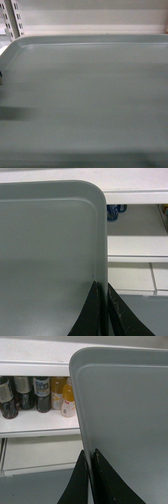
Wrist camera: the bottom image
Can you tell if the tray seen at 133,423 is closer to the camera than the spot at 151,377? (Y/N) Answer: Y.
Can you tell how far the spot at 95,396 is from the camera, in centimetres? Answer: About 13.4 cm.
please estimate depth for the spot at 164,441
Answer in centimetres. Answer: About 12.1 cm.
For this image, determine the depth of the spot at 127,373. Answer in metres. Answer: About 0.161 m.
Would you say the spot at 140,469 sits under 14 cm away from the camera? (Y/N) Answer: Y.
